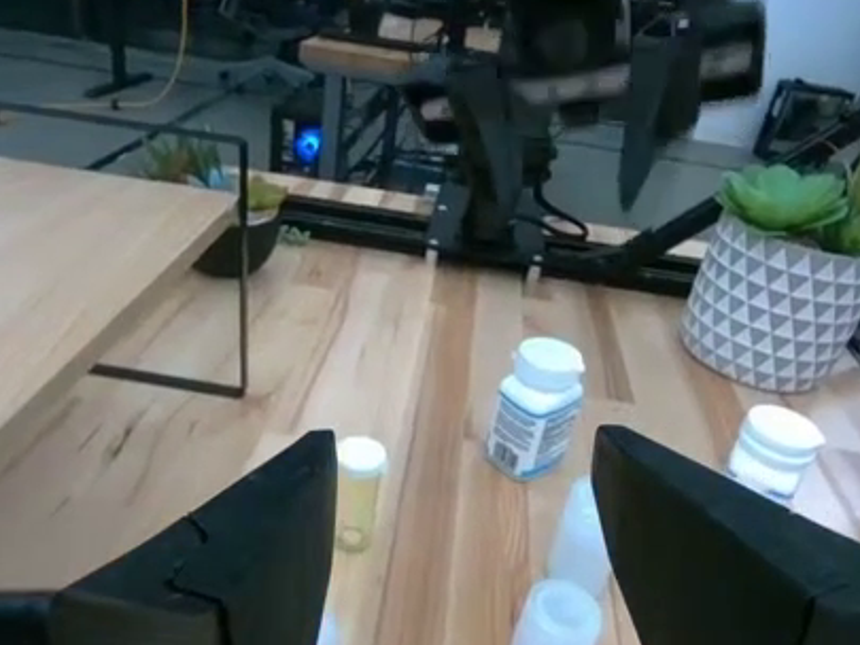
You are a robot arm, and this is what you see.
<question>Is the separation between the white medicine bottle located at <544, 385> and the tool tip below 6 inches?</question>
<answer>no</answer>
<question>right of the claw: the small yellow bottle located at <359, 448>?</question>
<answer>no</answer>
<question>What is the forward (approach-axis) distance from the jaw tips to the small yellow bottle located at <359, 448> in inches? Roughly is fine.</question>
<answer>9</answer>
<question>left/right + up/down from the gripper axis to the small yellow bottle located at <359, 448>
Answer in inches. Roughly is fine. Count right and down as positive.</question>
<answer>[-1, 5]</answer>
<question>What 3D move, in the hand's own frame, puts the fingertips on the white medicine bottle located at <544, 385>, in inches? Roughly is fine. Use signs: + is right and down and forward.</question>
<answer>[3, 4, 11]</answer>
